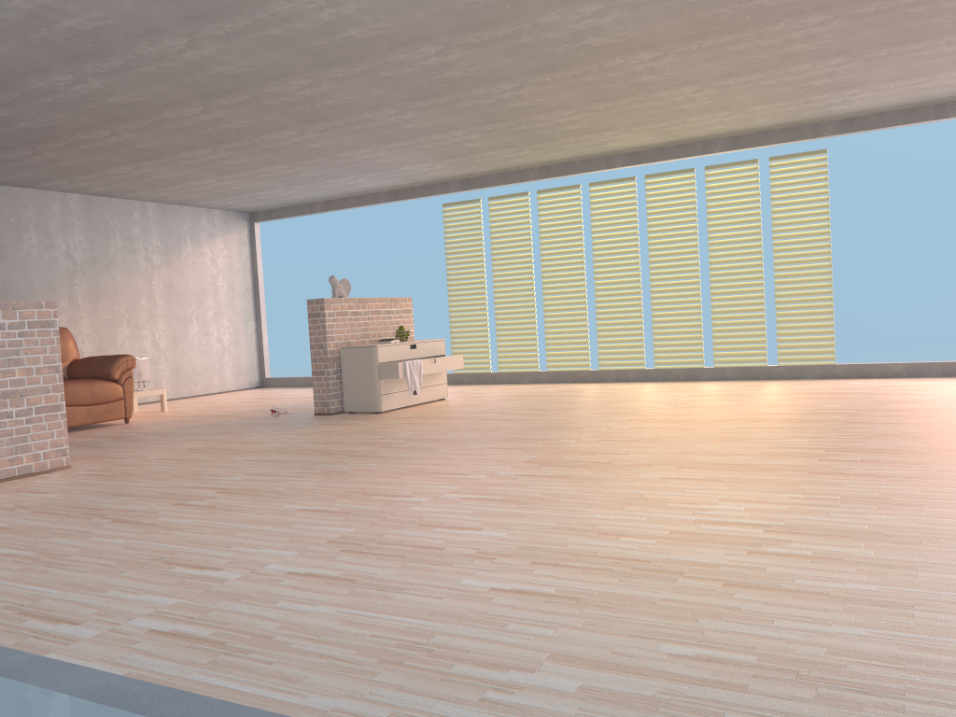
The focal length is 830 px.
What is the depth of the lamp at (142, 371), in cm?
896.3
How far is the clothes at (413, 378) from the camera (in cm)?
744.8
